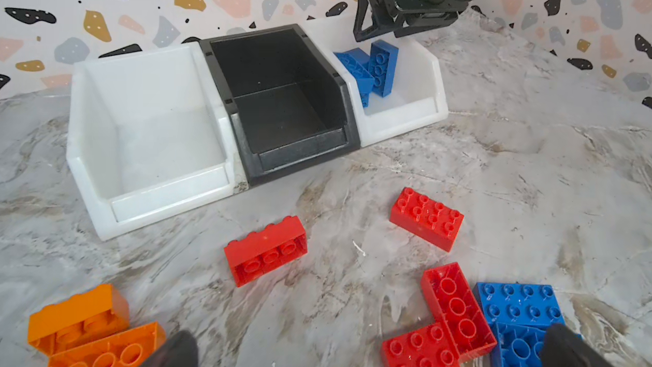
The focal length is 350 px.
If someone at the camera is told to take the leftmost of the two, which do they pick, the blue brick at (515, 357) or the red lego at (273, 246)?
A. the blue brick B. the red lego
B
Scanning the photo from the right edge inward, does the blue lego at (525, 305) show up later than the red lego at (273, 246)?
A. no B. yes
A
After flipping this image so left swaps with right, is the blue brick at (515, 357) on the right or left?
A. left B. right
A
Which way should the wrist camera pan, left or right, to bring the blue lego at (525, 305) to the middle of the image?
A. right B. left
A
